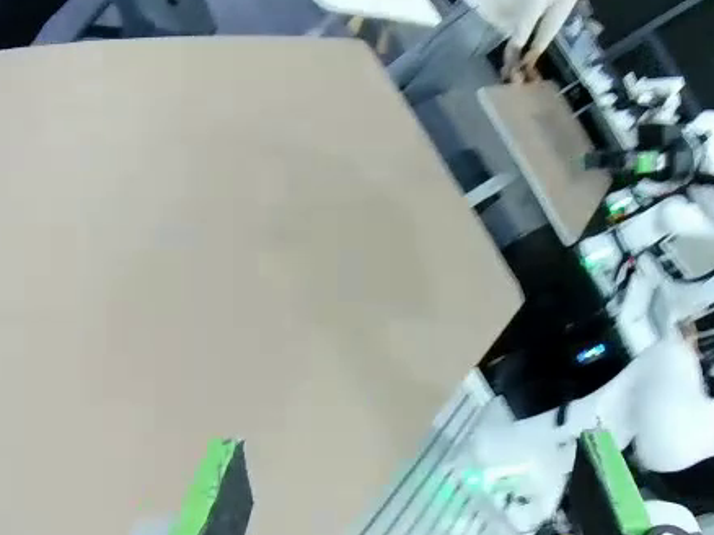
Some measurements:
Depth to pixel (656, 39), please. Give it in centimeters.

386.0 centimeters

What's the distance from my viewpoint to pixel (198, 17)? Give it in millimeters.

1526 millimeters

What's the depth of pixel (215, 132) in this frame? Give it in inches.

26.7 inches

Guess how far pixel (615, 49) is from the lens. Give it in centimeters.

404.9 centimeters

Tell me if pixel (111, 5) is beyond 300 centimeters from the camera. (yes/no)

no

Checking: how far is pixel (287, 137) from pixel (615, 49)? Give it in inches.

163.7 inches

